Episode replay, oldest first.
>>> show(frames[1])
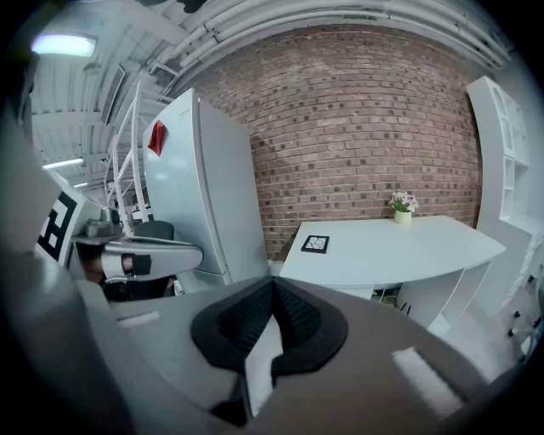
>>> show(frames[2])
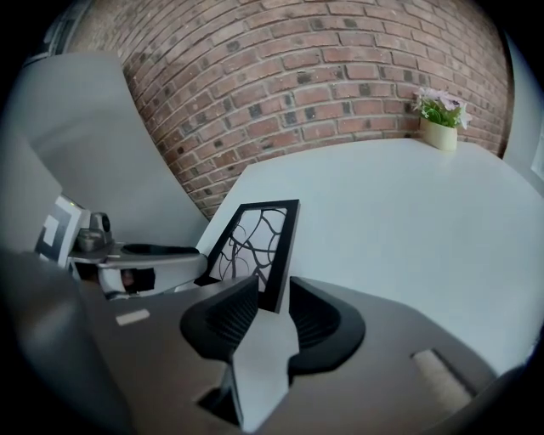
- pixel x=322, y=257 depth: 0.130 m.
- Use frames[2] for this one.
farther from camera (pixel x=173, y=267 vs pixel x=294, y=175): Pixel x=294, y=175.
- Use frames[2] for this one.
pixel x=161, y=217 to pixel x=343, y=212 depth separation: 0.217 m.
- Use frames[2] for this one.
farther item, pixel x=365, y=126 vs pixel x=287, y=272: Pixel x=365, y=126.
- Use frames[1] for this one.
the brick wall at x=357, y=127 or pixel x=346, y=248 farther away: The brick wall at x=357, y=127.
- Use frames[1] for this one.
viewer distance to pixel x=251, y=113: 0.860 m.
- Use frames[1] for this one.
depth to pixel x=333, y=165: 0.791 m.
